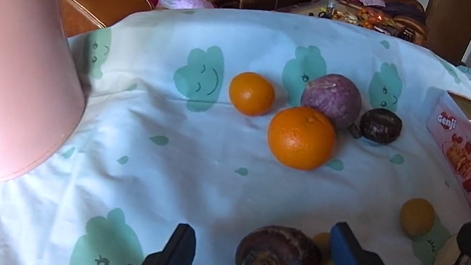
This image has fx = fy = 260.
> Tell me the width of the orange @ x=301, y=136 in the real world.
2 inches
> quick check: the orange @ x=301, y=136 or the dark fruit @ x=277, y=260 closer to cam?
the dark fruit
